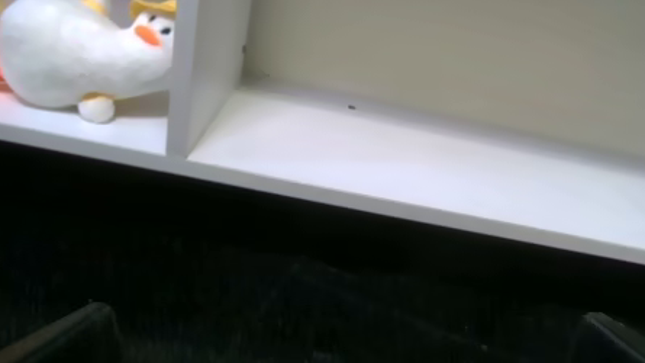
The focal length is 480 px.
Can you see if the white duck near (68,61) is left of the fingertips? Yep.
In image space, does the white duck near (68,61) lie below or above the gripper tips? Above.
